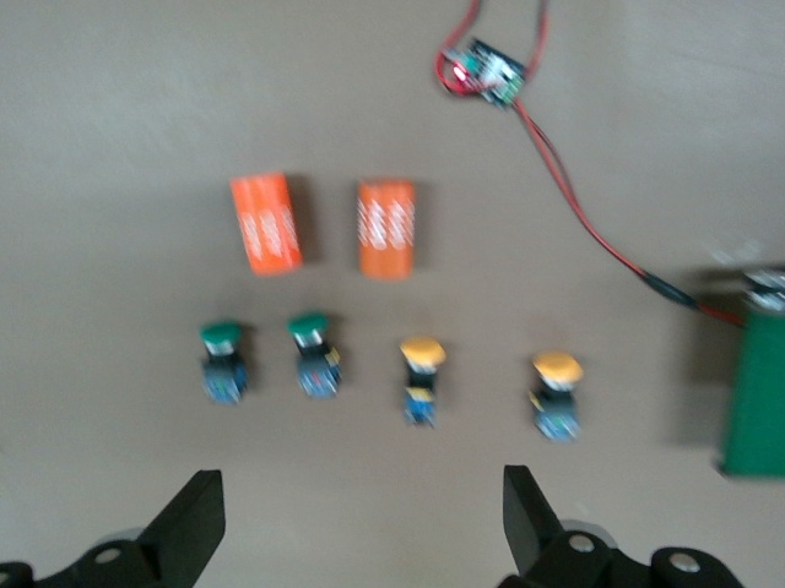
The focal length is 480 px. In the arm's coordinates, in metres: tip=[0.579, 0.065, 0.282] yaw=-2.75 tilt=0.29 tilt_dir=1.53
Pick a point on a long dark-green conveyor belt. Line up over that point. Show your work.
Long dark-green conveyor belt: pixel (751, 392)
Spot straight below the gripper: (423, 257)
Error right in the image ≈ 0.267 m
Error up in the image ≈ -0.089 m
Image right, in the arm's axes = (cos(yaw), sin(yaw)) = (cos(-2.75), sin(-2.75)) = (-0.924, -0.382)
Image up, in the arm's axes = (-sin(yaw), cos(yaw)) = (0.382, -0.924)
Move = error right · image right + error up · image up = 0.267 · (-0.924, -0.382) + (-0.089) · (0.382, -0.924) = (-0.281, -0.020) m
Target = tip + move = (0.579, 0.065) + (-0.281, -0.020) = (0.298, 0.045) m
Distance to move = √((-0.281)² + (-0.020)²) = 0.282 m
Lined up before the move (within 0.02 m)? 0.282 ≥ 0.02, so no
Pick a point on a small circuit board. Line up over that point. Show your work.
Small circuit board: pixel (482, 70)
Spot straight below the gripper: (423, 257)
Error right in the image ≈ 0.047 m
Error up in the image ≈ 0.156 m
Image right, in the arm's axes = (cos(yaw), sin(yaw)) = (cos(-2.75), sin(-2.75)) = (-0.924, -0.382)
Image up, in the arm's axes = (-sin(yaw), cos(yaw)) = (0.382, -0.924)
Move = error right · image right + error up · image up = 0.047 · (-0.924, -0.382) + 0.156 · (0.382, -0.924) = (0.016, -0.162) m
Target = tip + move = (0.579, 0.065) + (0.016, -0.162) = (0.595, -0.097) m
Distance to move = √(0.016² + (-0.162)²) = 0.163 m
Lined up before the move (within 0.02 m)? 0.163 ≥ 0.02, so no
